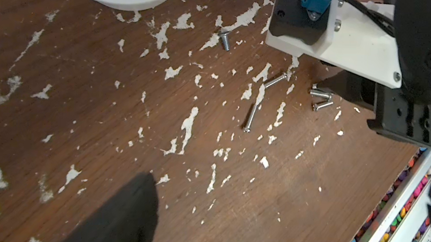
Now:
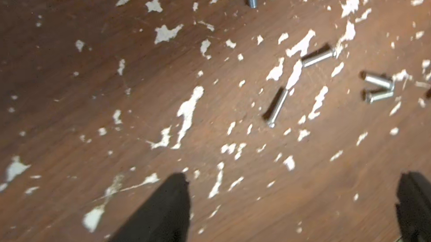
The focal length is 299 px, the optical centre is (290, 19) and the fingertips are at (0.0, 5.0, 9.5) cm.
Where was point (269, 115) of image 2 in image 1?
[245, 125]
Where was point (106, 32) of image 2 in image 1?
[134, 74]
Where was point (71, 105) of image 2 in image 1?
[111, 125]
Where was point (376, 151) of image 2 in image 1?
[329, 150]
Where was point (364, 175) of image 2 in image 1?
[323, 170]
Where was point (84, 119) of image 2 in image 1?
[118, 135]
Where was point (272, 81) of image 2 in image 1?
[245, 100]
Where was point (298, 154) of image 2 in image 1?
[270, 155]
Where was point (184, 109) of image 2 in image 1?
[186, 124]
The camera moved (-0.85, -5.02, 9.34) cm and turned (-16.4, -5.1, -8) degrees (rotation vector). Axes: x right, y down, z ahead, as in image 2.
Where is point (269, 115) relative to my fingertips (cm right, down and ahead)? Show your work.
Match in image 1: (245, 125)
Lens distortion: small
With the camera's turn undone = (245, 125) rotated by (16.4, 5.1, 8) degrees = (266, 30)
Disparity in y = 30 - 115 = -85 px
Pixels from centre = 30 - 19 = 11 px
Depth = (focal length * move down - pixels from centre * move ahead) / disparity = (299 * (-5.02) - 11 * 9.34) / (-85) = (-1500.98 - 102.74) / (-85) = -1603.72 / (-85) = 18.9 cm
Right of the camera ≈ -1.3 cm
Down from the camera ≈ 5.7 cm
From the fingertips = (right, down, depth) - fingertips = (-1.3, 5.7, 18.9) - (0.0, 5.0, 9.5) = (-1.3, 0.7, 9.4) cm
Would the fingertips close on that exact spot? no
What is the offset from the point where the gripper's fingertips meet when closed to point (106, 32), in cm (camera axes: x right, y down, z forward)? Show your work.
Match in image 1: (134, 74)
Lens distortion: small
With the camera's turn undone = (134, 74) rotated by (16.4, 5.1, 8) degrees = (167, -32)
Disparity in y = -32 - 32 = -64 px
Pixels from centre = -32 - 19 = -51 px
Depth = (focal length * move down - pixels from centre * move ahead) / disparity = (299 * (-5.02) - (-51) * 9.34) / (-64) = (-1500.98 - (-476.34)) / (-64) = -1024.64 / (-64) = 16.0 cm
Right of the camera = (x - centre x) * depth / focal length = (106 - 290) * 16.0 / 299 = -9.8 cm
Down from the camera = (y - centre y) * depth / focal length = (32 - 19) * 16.0 / 299 = 0.7 cm
From the fingertips = (right, down, depth) - fingertips = (-9.8, 0.7, 16.0) - (0.0, 5.0, 9.5) = (-9.8, -4.3, 6.5) cm
Would the fingertips close on that exact spot? no
